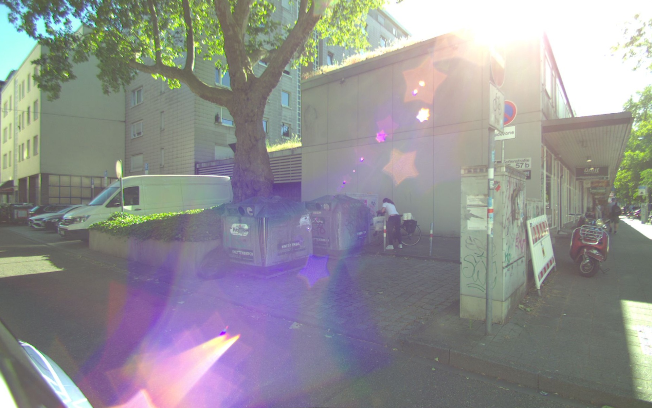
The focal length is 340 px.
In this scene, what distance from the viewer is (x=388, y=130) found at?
44.5ft

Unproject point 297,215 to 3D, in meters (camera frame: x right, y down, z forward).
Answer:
(-0.51, 0.26, 7.29)

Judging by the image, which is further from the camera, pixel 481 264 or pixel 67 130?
pixel 67 130

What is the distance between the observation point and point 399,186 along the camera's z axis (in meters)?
13.2

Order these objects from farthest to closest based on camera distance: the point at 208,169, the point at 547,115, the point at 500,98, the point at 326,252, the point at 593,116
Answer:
the point at 208,169
the point at 547,115
the point at 593,116
the point at 326,252
the point at 500,98

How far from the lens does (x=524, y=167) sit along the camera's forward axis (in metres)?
10.5

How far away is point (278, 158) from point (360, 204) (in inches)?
375

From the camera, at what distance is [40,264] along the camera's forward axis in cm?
891

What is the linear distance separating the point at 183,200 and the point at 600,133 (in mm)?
15335

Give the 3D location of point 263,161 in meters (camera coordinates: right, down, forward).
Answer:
(-2.05, -1.44, 12.07)

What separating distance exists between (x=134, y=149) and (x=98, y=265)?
23.2 metres

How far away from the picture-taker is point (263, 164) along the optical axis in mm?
12062

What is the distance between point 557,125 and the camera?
10.1 meters

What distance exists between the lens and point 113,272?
8.08 meters

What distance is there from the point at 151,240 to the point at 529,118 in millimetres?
11293

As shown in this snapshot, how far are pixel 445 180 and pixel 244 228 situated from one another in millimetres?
8021

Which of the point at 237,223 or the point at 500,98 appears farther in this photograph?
the point at 237,223

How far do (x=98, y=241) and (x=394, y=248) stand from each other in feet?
30.5

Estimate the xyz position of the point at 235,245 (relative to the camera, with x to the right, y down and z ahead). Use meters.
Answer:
(-1.80, 0.87, 7.13)

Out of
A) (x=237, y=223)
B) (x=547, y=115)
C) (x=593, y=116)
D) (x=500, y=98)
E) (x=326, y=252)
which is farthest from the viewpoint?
(x=547, y=115)

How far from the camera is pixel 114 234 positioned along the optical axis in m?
9.66

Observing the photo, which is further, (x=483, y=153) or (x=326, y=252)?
(x=483, y=153)

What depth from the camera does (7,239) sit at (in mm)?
15354
